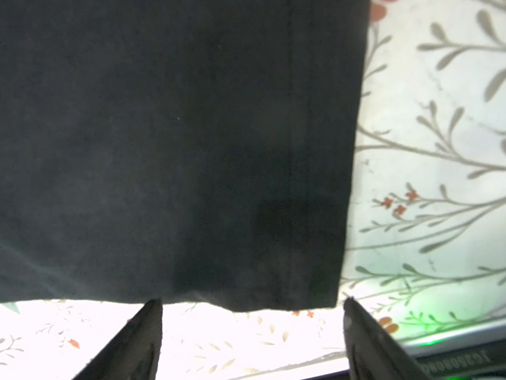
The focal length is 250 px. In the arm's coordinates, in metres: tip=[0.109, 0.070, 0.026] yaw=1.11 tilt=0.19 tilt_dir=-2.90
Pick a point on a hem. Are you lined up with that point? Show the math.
Hem: pixel (292, 301)
Where the gripper would land: (255, 280)
Error right in the picture ≈ 0.017 m
Error up in the picture ≈ -0.011 m
Picture right, in the arm's axes = (cos(yaw), sin(yaw)) = (cos(1.11), sin(1.11)) = (0.445, 0.896)
Picture up, in the arm's axes = (-sin(yaw), cos(yaw)) = (-0.896, 0.445)
Move = error right · picture right + error up · picture up = 0.017 · (0.445, 0.896) + (-0.011) · (-0.896, 0.445) = (0.017, 0.010) m
Goal = tip + move = (0.109, 0.070) + (0.017, 0.010) = (0.126, 0.080) m
Distance to move = √(0.017² + 0.010²) = 0.01972 m
Lined up (within 0.02 m)? 0.01972 < 0.02, so yes
